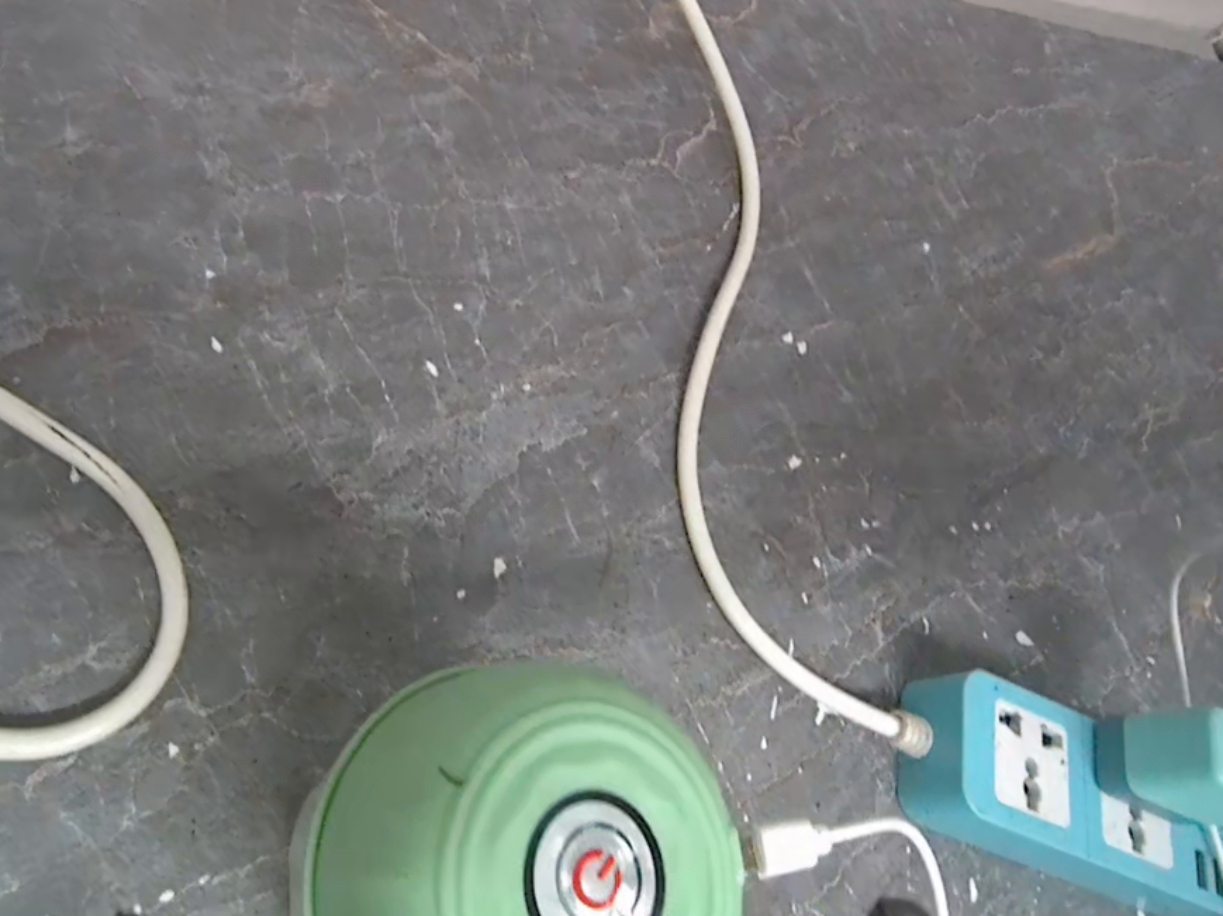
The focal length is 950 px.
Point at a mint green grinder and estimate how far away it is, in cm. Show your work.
Location: (510, 847)
Edge pixels: (296, 899), (739, 899)
Span in the image = 739 - 296 = 443 px
Actual span: about 9.0 cm
Depth = focal length * actual span / span in the image = 950 * 9.0 / 443 = 19.3 cm
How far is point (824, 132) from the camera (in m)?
0.462
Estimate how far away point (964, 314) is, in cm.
45.5
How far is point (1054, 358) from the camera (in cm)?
46.9
